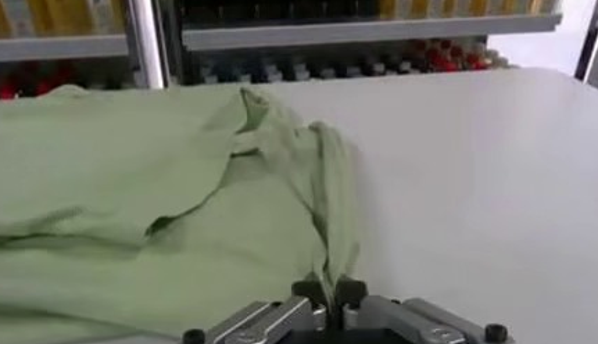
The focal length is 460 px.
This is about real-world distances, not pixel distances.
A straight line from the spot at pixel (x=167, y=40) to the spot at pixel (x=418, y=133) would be 25.2 in long.
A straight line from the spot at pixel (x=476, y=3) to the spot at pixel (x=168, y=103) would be 34.2 in long.
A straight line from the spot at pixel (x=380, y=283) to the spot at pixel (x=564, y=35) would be 74.1 in long.
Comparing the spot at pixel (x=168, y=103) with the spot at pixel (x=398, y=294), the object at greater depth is the spot at pixel (x=168, y=103).
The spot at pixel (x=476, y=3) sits 41.0 in from the camera.
